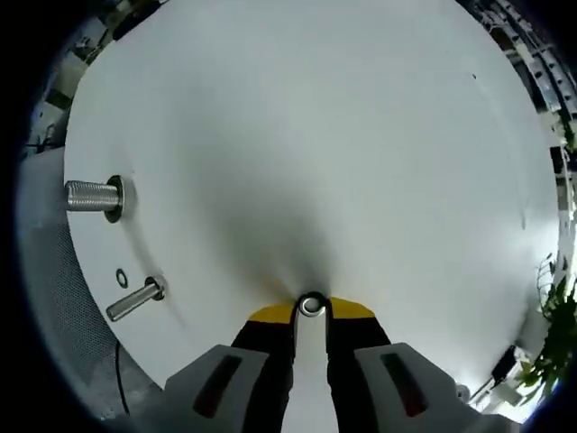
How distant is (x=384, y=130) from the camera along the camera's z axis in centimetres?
12.0

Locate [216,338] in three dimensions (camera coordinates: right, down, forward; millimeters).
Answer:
(-68, 98, 120)

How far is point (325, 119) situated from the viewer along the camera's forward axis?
11.7 cm

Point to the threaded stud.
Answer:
(92, 195)

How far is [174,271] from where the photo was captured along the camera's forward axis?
0.115m

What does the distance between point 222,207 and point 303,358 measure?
134 mm

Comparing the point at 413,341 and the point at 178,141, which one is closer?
the point at 178,141

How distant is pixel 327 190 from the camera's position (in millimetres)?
120

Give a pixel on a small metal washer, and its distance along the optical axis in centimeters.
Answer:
[312, 305], 12.1 centimeters

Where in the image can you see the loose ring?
[122, 277]

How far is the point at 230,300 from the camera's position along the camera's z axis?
0.392 ft

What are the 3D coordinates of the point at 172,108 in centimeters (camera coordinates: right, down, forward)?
(-10.3, -8.7, 10.8)

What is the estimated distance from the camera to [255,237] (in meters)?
0.119

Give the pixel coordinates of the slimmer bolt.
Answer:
[135,300]

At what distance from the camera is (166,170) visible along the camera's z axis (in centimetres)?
11.1

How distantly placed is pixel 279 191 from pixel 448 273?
0.540 ft

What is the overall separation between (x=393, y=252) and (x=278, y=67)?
164mm

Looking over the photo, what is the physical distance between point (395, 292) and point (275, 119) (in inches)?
6.07

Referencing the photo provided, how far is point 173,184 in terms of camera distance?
11.2cm
